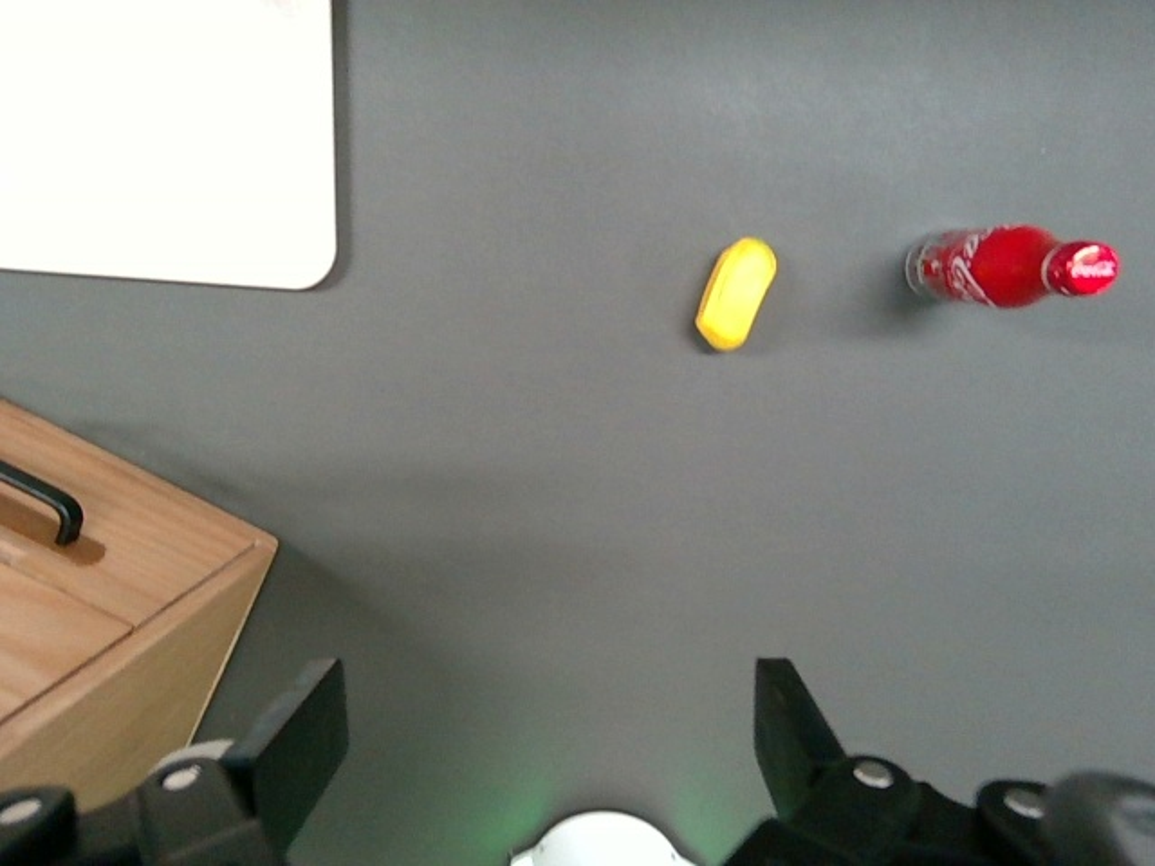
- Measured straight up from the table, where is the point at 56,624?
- It's 19.2 centimeters up.
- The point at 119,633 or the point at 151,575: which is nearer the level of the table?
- The point at 151,575 is lower.
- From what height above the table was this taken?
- The camera is at 55.0 centimeters.
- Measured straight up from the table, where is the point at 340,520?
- It's 0.0 centimeters up.
